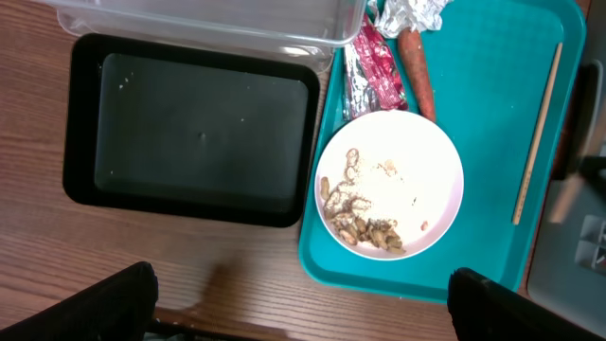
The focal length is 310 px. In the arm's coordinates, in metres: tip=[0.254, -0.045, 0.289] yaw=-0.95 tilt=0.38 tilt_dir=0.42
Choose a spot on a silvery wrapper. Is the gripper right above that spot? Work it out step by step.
Silvery wrapper: pixel (413, 14)
Spot straight below the gripper: (284, 178)
Error right in the image: about 0.145 m
Error up in the image: about 0.193 m
Image right, in the arm's axes = (cos(yaw), sin(yaw)) = (cos(-0.95), sin(-0.95)) = (0.582, -0.813)
Image up, in the arm's axes = (-sin(yaw), cos(yaw)) = (0.813, 0.582)
Move = error right * image right + error up * image up = 0.145 * (0.582, -0.813) + 0.193 * (0.813, 0.582) = (0.241, -0.006) m
New position = tip + move = (0.254, -0.045) + (0.241, -0.006) = (0.495, -0.051) m
Distance to move = sqrt(0.241^2 + (-0.006)^2) = 0.241 m
Lined up (within 0.02 m)? 0.241 >= 0.02, so no
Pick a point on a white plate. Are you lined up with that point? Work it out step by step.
White plate: pixel (394, 135)
Spot straight below the gripper: (284, 178)
Error right in the image: about 0.136 m
Error up in the image: about 0.055 m
Image right, in the arm's axes = (cos(yaw), sin(yaw)) = (cos(-0.95), sin(-0.95)) = (0.582, -0.813)
Image up, in the arm's axes = (-sin(yaw), cos(yaw)) = (0.813, 0.582)
Move = error right * image right + error up * image up = 0.136 * (0.582, -0.813) + 0.055 * (0.813, 0.582) = (0.124, -0.079) m
New position = tip + move = (0.254, -0.045) + (0.124, -0.079) = (0.378, -0.124) m
Distance to move = sqrt(0.124^2 + (-0.079)^2) = 0.147 m
Lined up (within 0.02 m)? 0.147 >= 0.02, so no
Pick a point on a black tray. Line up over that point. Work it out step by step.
Black tray: pixel (192, 118)
Spot straight below the gripper: (284, 178)
Error right in the image: about -0.112 m
Error up in the image: about 0.074 m
Image right, in the arm's axes = (cos(yaw), sin(yaw)) = (cos(-0.95), sin(-0.95)) = (0.582, -0.813)
Image up, in the arm's axes = (-sin(yaw), cos(yaw)) = (0.813, 0.582)
Move = error right * image right + error up * image up = -0.112 * (0.582, -0.813) + 0.074 * (0.813, 0.582) = (-0.005, 0.134) m
New position = tip + move = (0.254, -0.045) + (-0.005, 0.134) = (0.249, 0.089) m
Distance to move = sqrt((-0.005)^2 + 0.134^2) = 0.134 m
Lined up before moving (within 0.02 m)? 0.134 >= 0.02, so no
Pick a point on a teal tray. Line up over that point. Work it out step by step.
Teal tray: pixel (490, 50)
Spot straight below the gripper: (284, 178)
Error right in the image: about 0.263 m
Error up in the image: about 0.166 m
Image right, in the arm's axes = (cos(yaw), sin(yaw)) = (cos(-0.95), sin(-0.95)) = (0.582, -0.813)
Image up, in the arm's axes = (-sin(yaw), cos(yaw)) = (0.813, 0.582)
Move = error right * image right + error up * image up = 0.263 * (0.582, -0.813) + 0.166 * (0.813, 0.582) = (0.288, -0.117) m
New position = tip + move = (0.254, -0.045) + (0.288, -0.117) = (0.542, -0.162) m
Distance to move = sqrt(0.288^2 + (-0.117)^2) = 0.311 m
Lined up before moving (within 0.02 m)? 0.311 >= 0.02, so no
